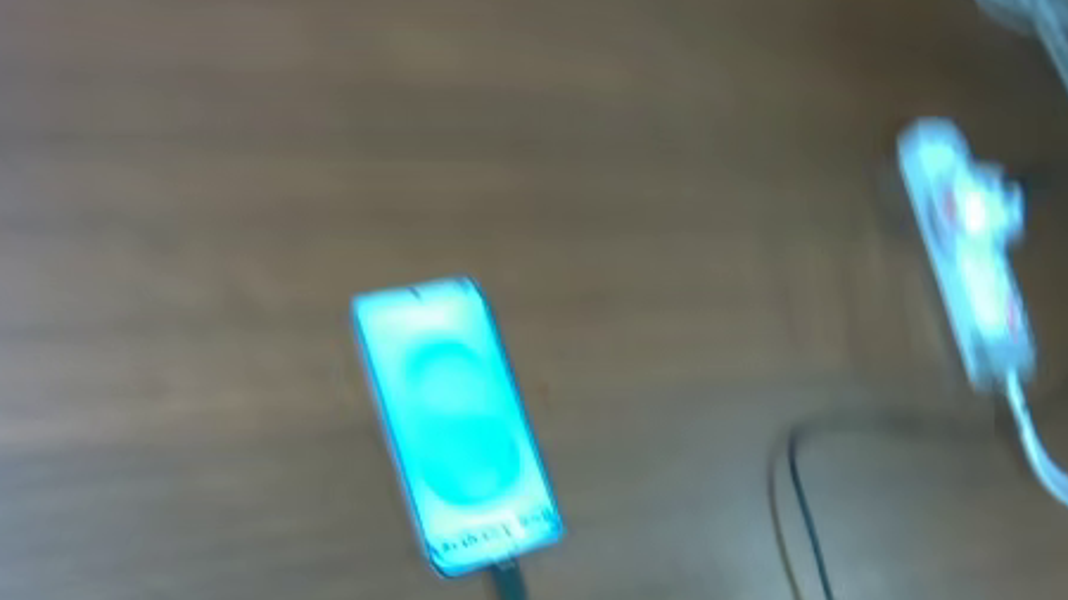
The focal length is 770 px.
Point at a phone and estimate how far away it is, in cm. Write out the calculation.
Pixel: (456, 430)
Endpoints: (410, 289), (500, 561)
Size in the image = sqrt((500 - 410)^2 + (561 - 289)^2) = 287 px
Actual size ≈ 15.0 cm
Depth = focal length * actual size / size in the image = 770 * 15.0 / 287 = 40.2 cm
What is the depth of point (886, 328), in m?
0.557
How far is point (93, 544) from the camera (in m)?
0.318
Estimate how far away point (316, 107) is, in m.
0.421
